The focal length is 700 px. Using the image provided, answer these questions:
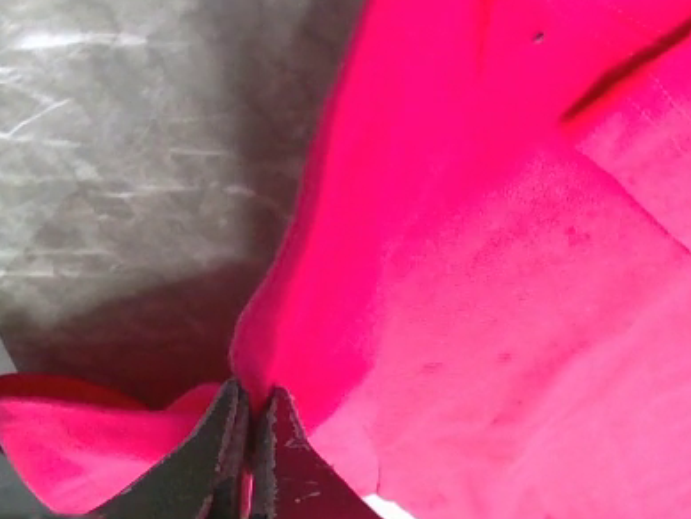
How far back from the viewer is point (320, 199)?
166mm

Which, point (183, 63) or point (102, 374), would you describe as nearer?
point (183, 63)

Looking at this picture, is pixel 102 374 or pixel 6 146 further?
pixel 102 374

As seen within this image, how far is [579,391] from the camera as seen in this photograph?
0.290 m

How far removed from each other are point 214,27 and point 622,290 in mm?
164

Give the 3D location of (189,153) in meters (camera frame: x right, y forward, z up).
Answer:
(-0.040, 0.176, 0.027)

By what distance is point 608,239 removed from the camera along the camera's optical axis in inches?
8.83

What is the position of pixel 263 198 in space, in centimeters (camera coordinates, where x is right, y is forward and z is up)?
(-2.3, 19.1, 1.7)

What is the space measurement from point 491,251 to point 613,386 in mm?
115

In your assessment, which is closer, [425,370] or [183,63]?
[183,63]

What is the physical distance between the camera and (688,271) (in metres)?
0.241

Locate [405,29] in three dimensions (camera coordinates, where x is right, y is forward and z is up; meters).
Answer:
(0.013, 0.154, 0.049)

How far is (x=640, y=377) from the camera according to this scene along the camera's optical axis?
29.4cm

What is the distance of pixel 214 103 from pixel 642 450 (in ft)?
0.933

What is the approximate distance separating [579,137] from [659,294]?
91mm

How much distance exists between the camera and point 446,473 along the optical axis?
0.323 meters

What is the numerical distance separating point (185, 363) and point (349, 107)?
0.395 ft

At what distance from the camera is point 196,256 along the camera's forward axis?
20.3 centimetres

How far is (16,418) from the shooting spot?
0.697 ft

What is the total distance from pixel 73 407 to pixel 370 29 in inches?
5.72

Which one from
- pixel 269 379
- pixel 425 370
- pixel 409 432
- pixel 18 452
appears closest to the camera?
pixel 269 379

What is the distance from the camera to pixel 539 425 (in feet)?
0.993

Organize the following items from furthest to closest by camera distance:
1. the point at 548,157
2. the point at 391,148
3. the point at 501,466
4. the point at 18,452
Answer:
the point at 501,466
the point at 18,452
the point at 548,157
the point at 391,148
